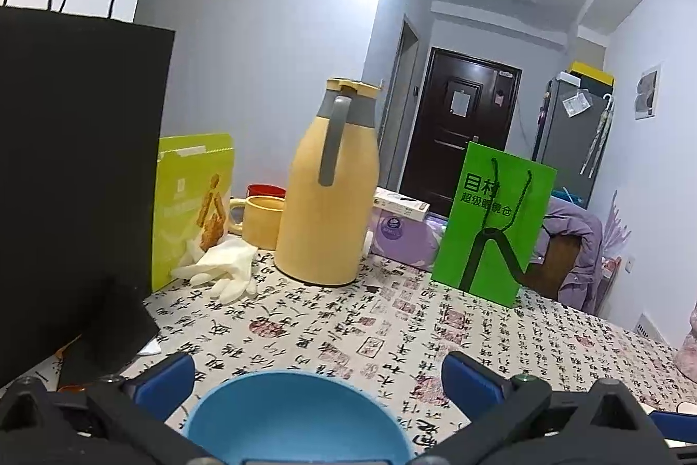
direction to move the yellow thermos near (329, 194) to reach the yellow-green box near (194, 205), left or right: left
The side of the image the blue bowl near (298, 418) must move toward to reach the green bag near (492, 231) is the right.
The position of the green bag near (492, 231), relative to the tall black paper bag near (41, 184) in the camera's left/right, up/down and forward/back directions, is 547 mm to the right, 13 mm down and 388 mm forward.
The horizontal direction the mug near (262, 220) must move in the image to reach the tall black paper bag near (41, 184) is left.
toward the blue bowl near (298, 418), the camera-relative depth direction for the yellow thermos near (329, 194): closer
